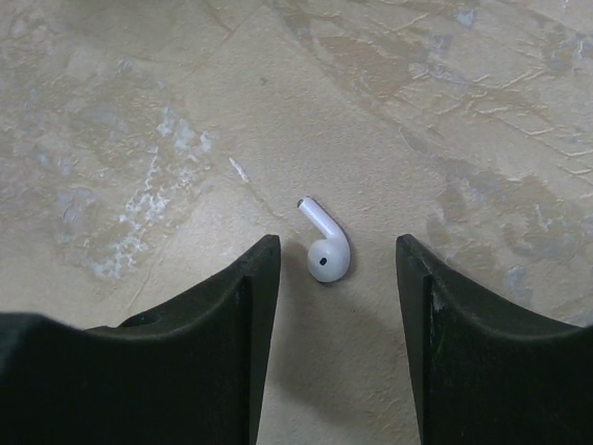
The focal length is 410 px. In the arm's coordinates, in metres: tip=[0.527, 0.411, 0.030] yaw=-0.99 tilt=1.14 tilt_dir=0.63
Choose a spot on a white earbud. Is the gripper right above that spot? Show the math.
White earbud: pixel (325, 247)
Going straight down, the gripper lands at: (337, 243)
Offset right in the image ≈ -0.003 m
Offset up in the image ≈ -0.001 m
Image right, in the arm's axes = (cos(yaw), sin(yaw)) = (cos(-0.99), sin(-0.99)) = (0.549, -0.836)
Image up, in the arm's axes = (-sin(yaw), cos(yaw)) = (0.836, 0.549)
Move = offset right × image right + offset up × image up = -0.003 × (0.549, -0.836) + (-0.001) × (0.836, 0.549) = (-0.002, 0.002) m
Goal = tip + move = (0.527, 0.411) + (-0.002, 0.002) = (0.525, 0.413) m
Distance to move = √((-0.002)² + 0.002²) = 0.003 m
Lined up (within 0.02 m)? 0.003 < 0.02, so yes
